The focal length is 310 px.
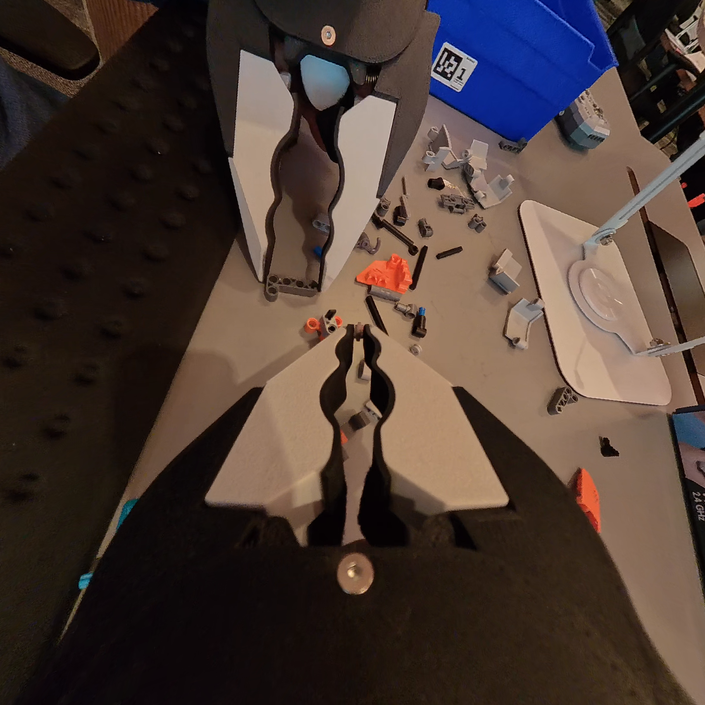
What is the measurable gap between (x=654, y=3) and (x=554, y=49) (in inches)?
102.50

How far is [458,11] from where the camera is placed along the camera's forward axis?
11.32 inches

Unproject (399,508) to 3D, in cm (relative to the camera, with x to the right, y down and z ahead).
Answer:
(1.1, 3.7, 7.2)

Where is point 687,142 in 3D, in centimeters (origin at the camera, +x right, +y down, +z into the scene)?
(186.0, -116.5, 172.0)

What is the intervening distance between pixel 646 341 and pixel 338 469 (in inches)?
16.50

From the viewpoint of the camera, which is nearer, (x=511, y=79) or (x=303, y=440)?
(x=303, y=440)

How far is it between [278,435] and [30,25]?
1.945 ft

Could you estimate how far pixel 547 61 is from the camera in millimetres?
310

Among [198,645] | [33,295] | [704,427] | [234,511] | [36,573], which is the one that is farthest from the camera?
[704,427]

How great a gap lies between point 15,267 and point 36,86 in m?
0.255

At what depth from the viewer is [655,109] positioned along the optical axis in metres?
1.944

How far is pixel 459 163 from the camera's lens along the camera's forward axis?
0.311m

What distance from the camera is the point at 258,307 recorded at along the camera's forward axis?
0.191 metres

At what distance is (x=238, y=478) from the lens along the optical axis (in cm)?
6.8

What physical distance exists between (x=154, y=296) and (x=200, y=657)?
15.0cm

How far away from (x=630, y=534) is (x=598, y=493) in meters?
0.038

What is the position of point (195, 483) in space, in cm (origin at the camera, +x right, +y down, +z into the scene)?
(-3.4, 2.8, 6.7)

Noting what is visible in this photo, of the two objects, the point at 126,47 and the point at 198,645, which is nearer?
the point at 198,645

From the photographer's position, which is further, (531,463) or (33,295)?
(33,295)

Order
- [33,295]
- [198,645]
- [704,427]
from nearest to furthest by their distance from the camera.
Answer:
1. [198,645]
2. [33,295]
3. [704,427]

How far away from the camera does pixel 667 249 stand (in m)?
0.460

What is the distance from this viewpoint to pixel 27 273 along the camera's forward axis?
0.135 m

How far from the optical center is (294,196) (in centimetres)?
23.1
